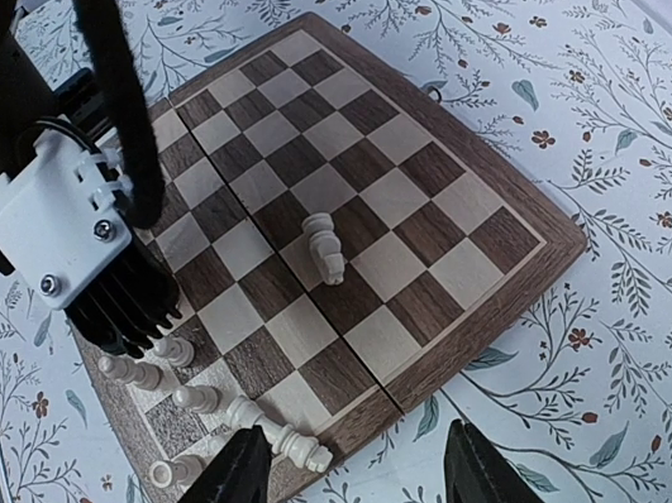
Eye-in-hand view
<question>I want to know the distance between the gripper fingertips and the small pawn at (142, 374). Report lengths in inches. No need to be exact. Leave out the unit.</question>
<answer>6</answer>
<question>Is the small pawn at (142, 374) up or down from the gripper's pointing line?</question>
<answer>down</answer>
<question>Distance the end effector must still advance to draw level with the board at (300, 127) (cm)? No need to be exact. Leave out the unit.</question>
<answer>22</answer>
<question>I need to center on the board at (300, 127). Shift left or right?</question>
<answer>left</answer>
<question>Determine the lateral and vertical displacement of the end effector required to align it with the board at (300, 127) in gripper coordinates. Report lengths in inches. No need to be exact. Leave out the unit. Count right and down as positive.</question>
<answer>-1, -1</answer>
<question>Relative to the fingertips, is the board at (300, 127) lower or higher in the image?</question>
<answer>higher</answer>
